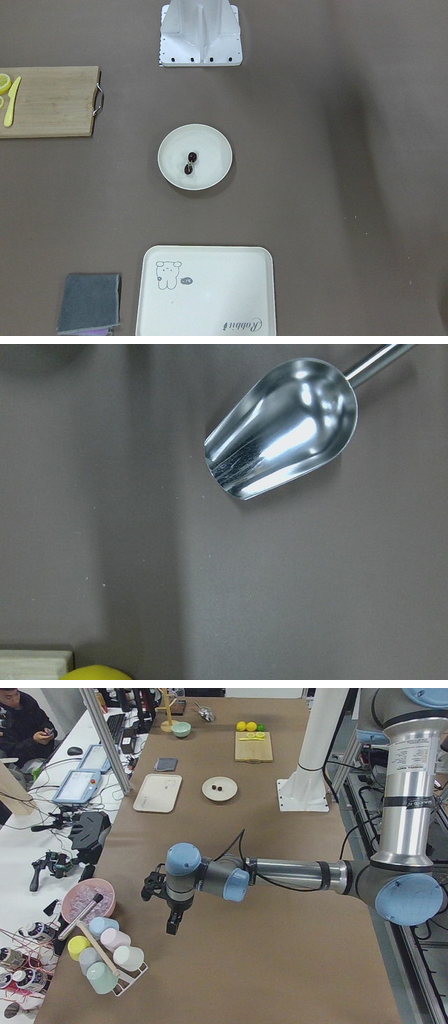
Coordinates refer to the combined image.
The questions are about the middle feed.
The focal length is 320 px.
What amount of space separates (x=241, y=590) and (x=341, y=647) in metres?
0.127

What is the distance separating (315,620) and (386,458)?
0.188m

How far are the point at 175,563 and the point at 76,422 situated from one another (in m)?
0.180

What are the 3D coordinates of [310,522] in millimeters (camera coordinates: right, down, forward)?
(91, 13, 343)

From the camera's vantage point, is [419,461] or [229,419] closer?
[229,419]

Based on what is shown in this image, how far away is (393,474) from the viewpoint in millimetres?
338

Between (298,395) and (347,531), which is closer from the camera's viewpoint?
(298,395)

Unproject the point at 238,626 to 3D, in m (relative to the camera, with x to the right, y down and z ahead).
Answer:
(0.015, 0.126, 0.353)

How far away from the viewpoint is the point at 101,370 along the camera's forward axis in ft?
1.088

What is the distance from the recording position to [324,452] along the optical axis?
0.313 meters

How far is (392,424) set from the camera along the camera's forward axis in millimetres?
334

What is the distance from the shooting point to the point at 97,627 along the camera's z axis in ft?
1.164

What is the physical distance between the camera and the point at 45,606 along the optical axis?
35.3cm

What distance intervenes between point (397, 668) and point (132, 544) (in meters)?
0.320

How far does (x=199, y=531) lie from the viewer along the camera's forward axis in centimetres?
34.5

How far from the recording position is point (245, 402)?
308 millimetres

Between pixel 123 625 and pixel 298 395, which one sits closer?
pixel 298 395
